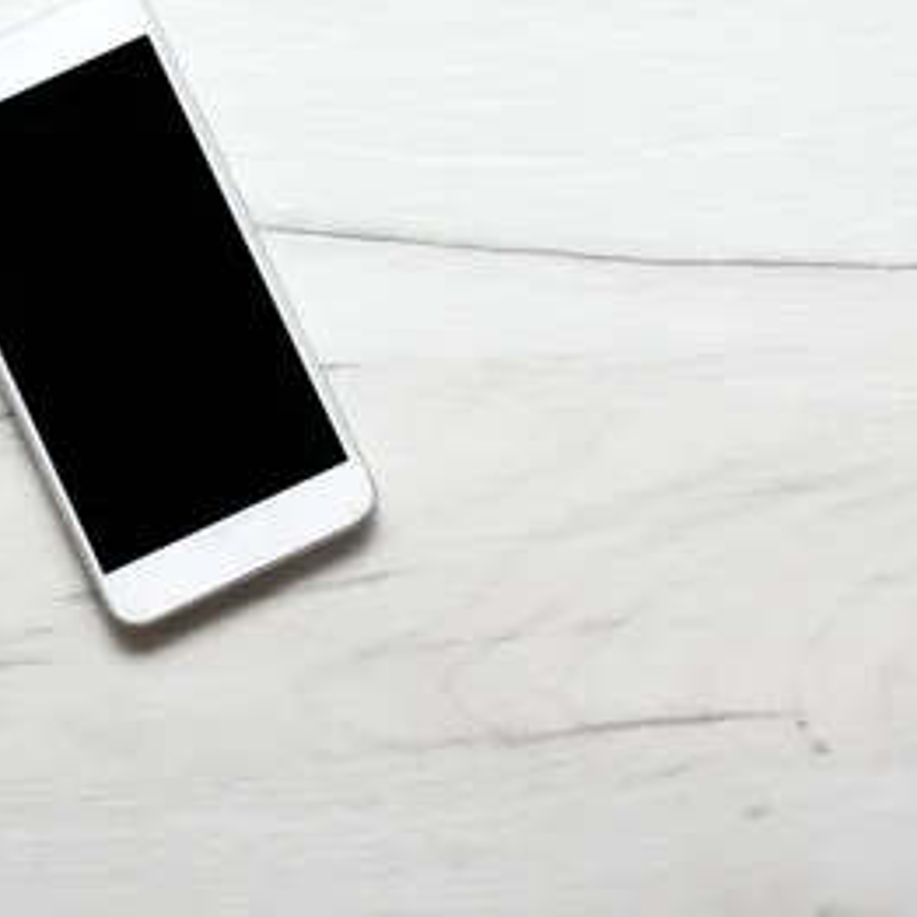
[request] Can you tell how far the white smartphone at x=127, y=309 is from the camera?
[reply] The depth is 80.2cm.
